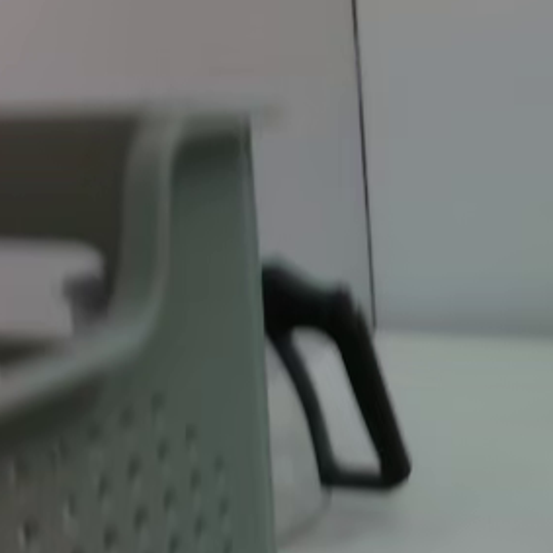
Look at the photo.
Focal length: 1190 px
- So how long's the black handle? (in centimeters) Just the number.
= 9.9
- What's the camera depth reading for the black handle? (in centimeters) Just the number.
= 47.4
